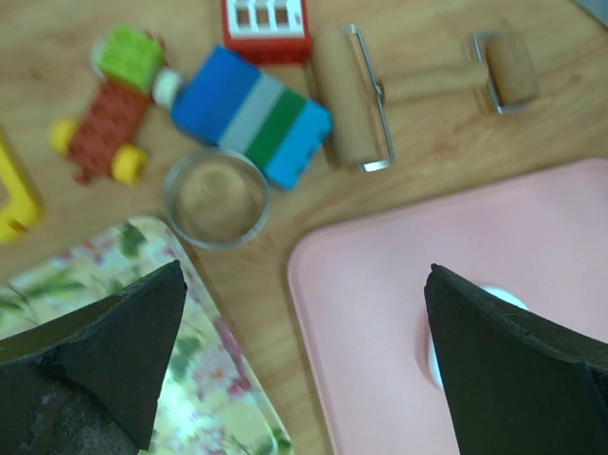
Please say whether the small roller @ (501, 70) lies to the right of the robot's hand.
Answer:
yes
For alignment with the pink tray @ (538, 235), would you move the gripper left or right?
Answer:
right
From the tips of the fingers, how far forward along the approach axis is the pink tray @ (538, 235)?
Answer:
~5.4 inches
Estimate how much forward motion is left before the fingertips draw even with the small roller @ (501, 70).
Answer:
~9.3 inches
